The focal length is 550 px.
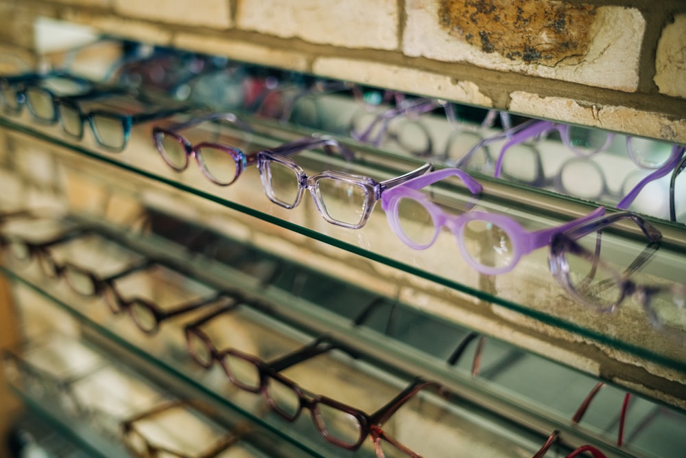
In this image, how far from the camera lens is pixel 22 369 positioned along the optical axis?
127 cm

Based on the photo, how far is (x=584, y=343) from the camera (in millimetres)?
674

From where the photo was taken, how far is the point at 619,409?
2.22 feet

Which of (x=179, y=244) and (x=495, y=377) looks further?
(x=179, y=244)

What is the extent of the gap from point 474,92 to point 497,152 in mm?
119

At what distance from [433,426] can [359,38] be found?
0.52 meters

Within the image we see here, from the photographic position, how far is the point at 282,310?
0.95m

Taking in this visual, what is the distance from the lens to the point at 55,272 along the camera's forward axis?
1.11m

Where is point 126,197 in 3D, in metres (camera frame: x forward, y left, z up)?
(1.25, 0.49, 0.07)

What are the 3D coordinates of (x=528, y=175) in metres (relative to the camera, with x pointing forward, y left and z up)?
(0.69, -0.23, 0.07)

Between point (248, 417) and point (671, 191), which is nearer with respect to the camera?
point (671, 191)

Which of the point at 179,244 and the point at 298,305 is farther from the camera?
the point at 179,244

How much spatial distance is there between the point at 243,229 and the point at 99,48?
53cm

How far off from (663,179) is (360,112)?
0.45m

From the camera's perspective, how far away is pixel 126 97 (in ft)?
3.07

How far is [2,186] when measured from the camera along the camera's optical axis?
1.40m

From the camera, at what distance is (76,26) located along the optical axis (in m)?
1.01

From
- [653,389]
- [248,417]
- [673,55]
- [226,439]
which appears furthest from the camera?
[226,439]

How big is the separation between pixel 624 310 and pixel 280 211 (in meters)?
0.37

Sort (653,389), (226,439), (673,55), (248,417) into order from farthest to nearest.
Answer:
(226,439), (248,417), (653,389), (673,55)

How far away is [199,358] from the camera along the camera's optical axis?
930mm

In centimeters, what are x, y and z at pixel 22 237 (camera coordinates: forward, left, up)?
(119, 69, -2)

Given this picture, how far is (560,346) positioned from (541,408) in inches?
3.1
